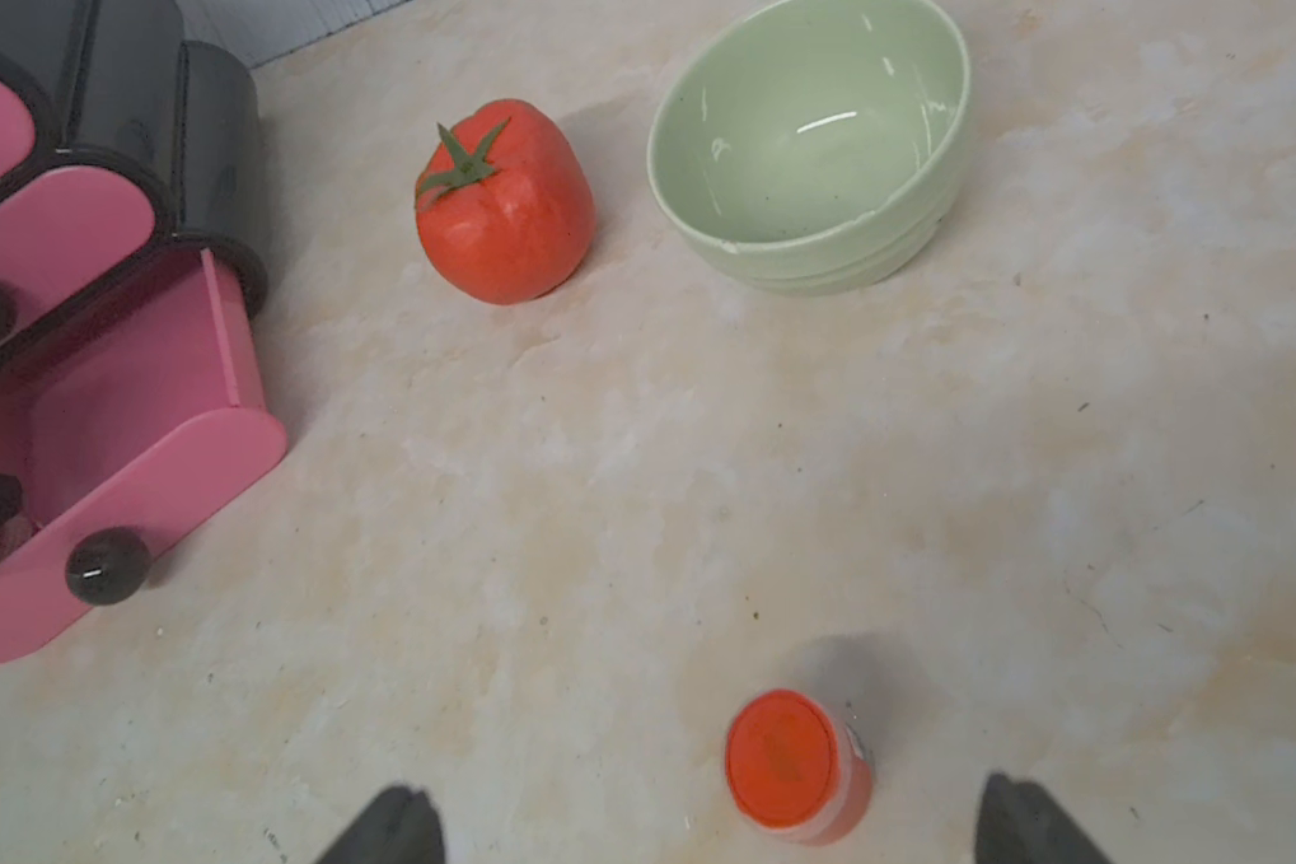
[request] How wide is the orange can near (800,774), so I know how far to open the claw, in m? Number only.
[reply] 0.039
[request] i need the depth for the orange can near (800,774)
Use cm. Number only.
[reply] 21.2
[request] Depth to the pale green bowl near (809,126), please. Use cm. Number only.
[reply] 33.7
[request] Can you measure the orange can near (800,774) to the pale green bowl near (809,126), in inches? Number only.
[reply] 8.5
